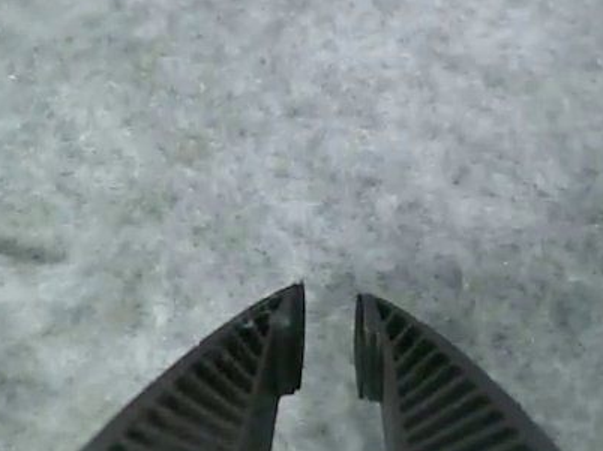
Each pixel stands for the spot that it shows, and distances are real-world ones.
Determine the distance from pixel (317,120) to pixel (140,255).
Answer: 4.9 cm.
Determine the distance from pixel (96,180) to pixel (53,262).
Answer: 2.0 cm.
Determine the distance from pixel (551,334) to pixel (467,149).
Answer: 4.4 cm.
